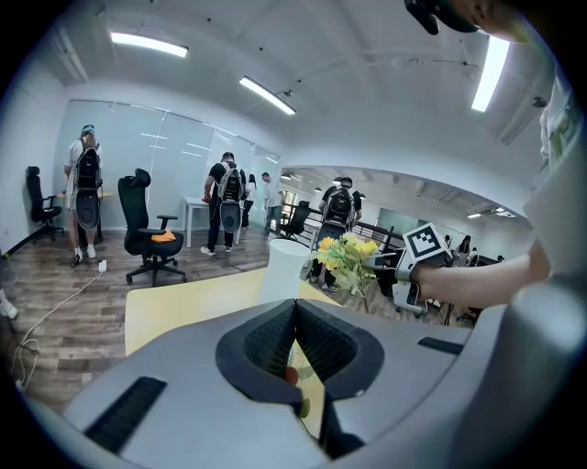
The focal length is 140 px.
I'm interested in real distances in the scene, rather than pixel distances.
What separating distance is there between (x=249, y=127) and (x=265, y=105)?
85.0 cm

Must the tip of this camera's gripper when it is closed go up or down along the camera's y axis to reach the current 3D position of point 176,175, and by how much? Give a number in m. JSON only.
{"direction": "up", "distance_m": 1.272}

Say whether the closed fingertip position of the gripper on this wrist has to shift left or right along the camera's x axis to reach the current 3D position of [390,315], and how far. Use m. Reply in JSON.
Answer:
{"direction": "right", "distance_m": 1.406}

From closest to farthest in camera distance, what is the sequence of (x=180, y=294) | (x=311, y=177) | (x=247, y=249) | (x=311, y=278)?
(x=180, y=294)
(x=311, y=278)
(x=247, y=249)
(x=311, y=177)

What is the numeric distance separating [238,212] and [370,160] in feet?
10.043

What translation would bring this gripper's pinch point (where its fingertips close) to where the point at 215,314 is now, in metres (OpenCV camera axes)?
(-0.225, 0.179, 0.213)

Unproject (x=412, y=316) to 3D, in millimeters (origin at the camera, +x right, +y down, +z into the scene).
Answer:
(1865, 1342, 1584)

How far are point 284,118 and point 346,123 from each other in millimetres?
2013

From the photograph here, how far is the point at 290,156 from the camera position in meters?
4.306

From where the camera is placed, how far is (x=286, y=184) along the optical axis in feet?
16.009

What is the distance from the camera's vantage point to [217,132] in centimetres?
267.5

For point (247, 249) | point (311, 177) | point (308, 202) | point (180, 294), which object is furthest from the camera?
point (311, 177)

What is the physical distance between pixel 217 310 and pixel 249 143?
418.1 cm

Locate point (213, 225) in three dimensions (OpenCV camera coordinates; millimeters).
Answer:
(-1303, -95, 2057)

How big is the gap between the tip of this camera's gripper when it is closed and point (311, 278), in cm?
207.2

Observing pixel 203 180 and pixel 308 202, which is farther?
pixel 308 202

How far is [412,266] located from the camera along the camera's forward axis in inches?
8.08

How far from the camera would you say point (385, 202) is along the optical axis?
3.402m

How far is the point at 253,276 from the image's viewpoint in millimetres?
547

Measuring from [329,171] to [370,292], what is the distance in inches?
139.08

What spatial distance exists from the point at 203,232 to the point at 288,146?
3826mm

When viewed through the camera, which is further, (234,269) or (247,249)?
(247,249)

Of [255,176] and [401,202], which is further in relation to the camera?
[255,176]

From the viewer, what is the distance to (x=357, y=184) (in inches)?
150.84

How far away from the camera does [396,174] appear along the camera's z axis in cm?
251.8

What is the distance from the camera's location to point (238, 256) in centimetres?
233.1

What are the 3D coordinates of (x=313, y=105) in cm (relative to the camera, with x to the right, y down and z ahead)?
(53.7, -352.2, 305.8)
